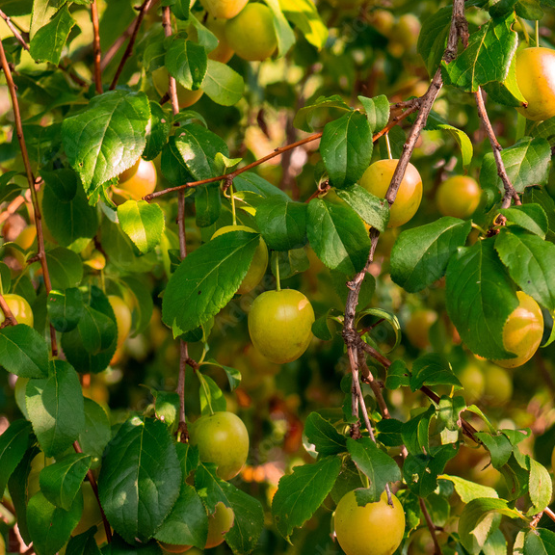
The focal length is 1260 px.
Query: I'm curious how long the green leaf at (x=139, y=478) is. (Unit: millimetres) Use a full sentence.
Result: The longest measurement of the green leaf at (x=139, y=478) is around 47 mm.
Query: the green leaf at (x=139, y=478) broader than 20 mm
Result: yes
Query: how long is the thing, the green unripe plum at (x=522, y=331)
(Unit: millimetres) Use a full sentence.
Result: The maximum extent of the green unripe plum at (x=522, y=331) is roughly 27 mm.
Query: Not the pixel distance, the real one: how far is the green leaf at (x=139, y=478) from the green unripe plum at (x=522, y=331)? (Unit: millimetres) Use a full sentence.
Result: The distance separating the green leaf at (x=139, y=478) and the green unripe plum at (x=522, y=331) is roughly 158 mm.
